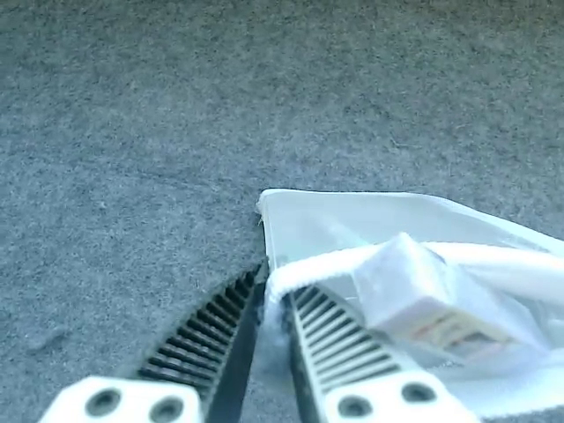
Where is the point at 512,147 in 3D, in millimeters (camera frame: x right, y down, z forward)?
(187, -52, 325)

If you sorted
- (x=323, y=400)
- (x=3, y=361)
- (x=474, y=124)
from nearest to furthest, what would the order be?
(x=323, y=400)
(x=3, y=361)
(x=474, y=124)

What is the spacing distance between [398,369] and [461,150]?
28.8cm

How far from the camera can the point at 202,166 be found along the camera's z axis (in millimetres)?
328

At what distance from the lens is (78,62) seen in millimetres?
364

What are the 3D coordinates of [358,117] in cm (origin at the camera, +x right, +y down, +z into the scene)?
(6.5, -8.0, 33.8)

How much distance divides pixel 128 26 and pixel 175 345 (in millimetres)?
367

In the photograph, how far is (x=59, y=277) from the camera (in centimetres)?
30.4

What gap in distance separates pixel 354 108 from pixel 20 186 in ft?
0.93

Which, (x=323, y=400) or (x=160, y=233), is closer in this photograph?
(x=323, y=400)

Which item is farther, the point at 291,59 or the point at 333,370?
the point at 291,59

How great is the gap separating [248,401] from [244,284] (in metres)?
0.18

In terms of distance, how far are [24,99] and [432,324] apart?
1.300 feet

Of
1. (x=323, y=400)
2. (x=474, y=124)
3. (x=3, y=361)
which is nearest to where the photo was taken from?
(x=323, y=400)

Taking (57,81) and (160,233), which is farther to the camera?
(57,81)

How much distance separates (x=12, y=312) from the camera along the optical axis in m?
0.30

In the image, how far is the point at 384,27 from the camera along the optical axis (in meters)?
0.37

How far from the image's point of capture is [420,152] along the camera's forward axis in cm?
32.7

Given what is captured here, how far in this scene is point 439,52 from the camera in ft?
1.17

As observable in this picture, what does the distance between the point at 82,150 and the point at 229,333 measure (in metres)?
0.29

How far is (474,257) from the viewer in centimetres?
9.5

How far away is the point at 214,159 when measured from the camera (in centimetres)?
33.0

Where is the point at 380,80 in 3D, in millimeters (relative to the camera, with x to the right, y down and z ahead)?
(86, -115, 349)
